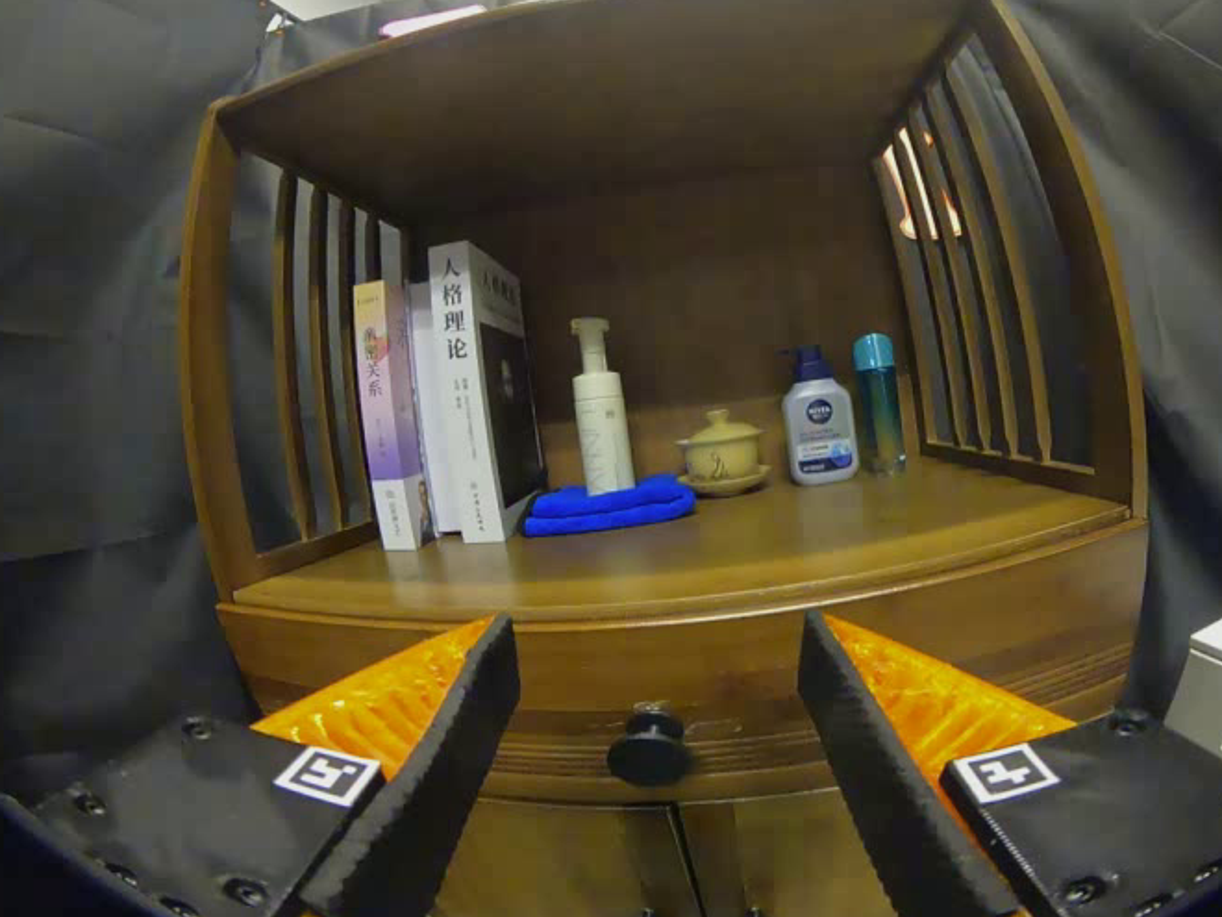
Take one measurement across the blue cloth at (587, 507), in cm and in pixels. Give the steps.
Physical size ≈ 12.6 cm
Endpoints: (528, 515), (693, 494)
Apparent size = √((693 - 528)² + (515 - 494)²) = 166 px
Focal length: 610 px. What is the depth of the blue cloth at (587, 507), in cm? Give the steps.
Depth = focal length × physical size / apparent size = 610 × 12.6 / 166 = 46.3 cm
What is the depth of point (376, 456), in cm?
42.1
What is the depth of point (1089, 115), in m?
0.962
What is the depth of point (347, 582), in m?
0.322
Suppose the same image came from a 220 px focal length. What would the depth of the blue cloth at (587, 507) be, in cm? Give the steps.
Depth = focal length × physical size / apparent size = 220 × 12.6 / 166 = 16.7 cm
